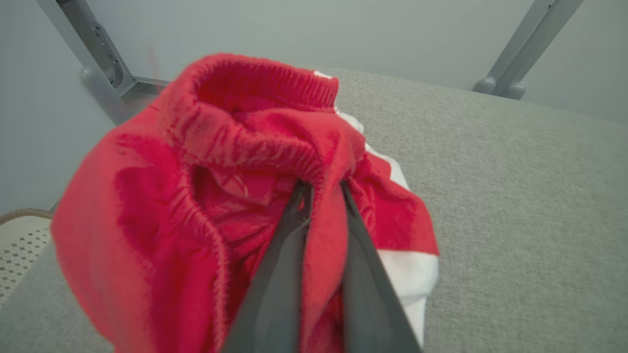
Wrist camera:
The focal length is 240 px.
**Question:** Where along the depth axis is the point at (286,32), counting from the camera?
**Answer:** 0.542 m.

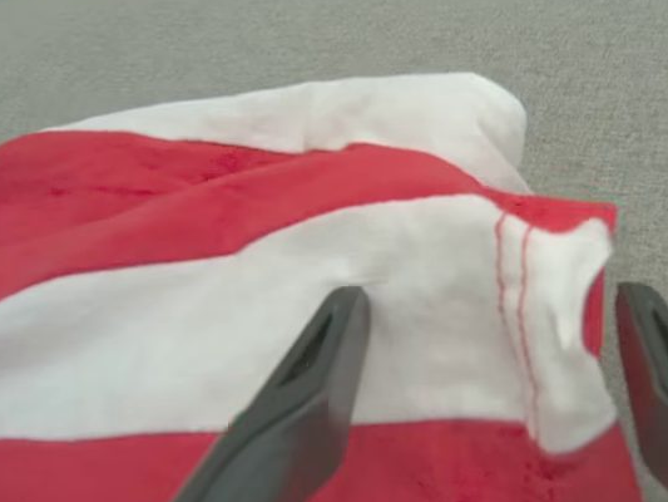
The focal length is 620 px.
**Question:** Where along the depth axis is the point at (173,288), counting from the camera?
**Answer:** 0.138 m.

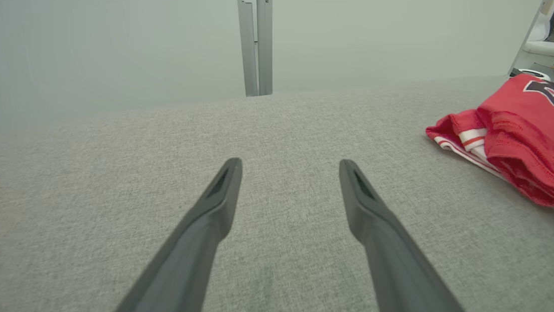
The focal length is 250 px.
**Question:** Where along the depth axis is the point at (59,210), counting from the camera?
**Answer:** 0.184 m.

